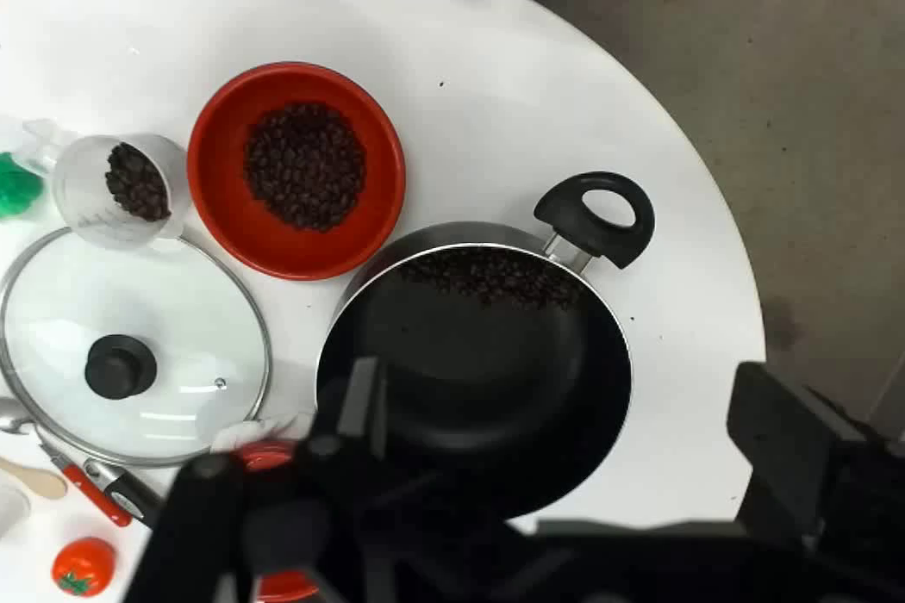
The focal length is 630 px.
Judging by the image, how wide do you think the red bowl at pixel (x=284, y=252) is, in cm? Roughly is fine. 15 cm
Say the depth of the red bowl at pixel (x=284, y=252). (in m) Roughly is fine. 0.47 m
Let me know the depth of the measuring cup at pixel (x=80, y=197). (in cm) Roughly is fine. 52 cm
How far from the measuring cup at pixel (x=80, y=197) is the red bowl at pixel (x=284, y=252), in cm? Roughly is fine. 20 cm
